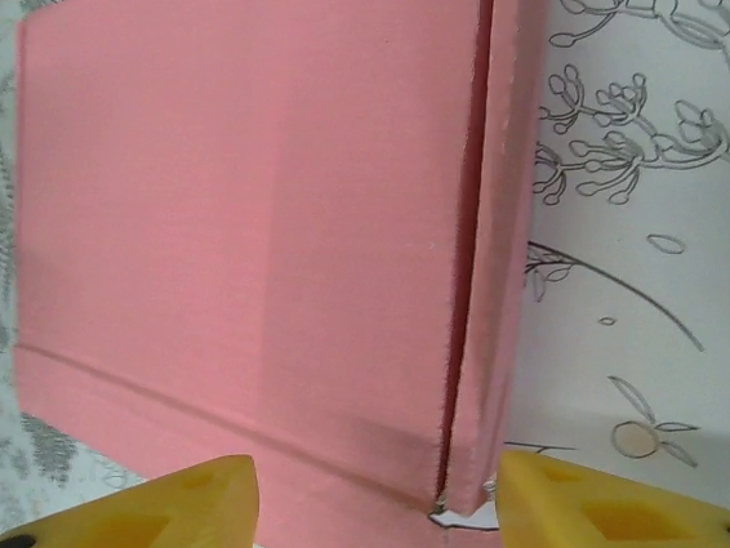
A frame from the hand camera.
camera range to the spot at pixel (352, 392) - 11.5 centimeters.
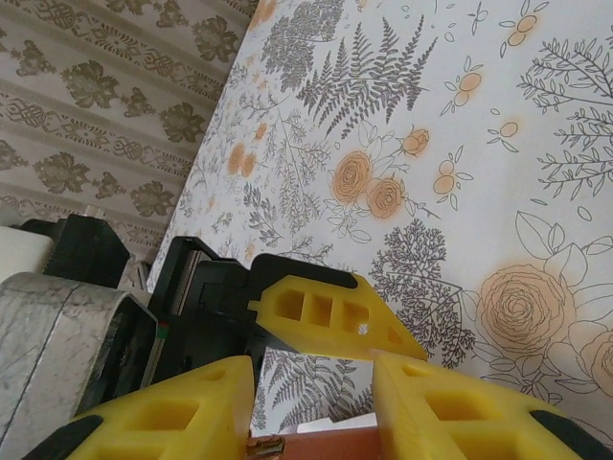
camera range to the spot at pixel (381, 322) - 13.2 centimeters.
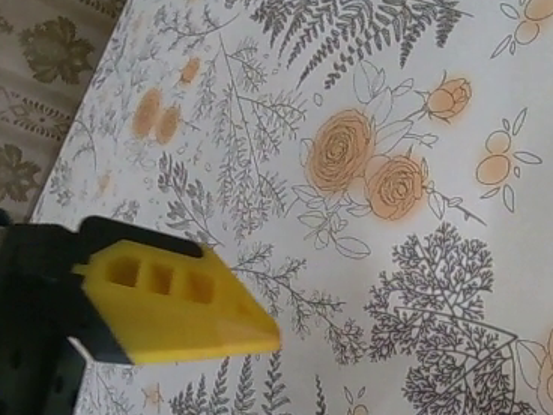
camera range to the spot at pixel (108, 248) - 17.8 centimeters.
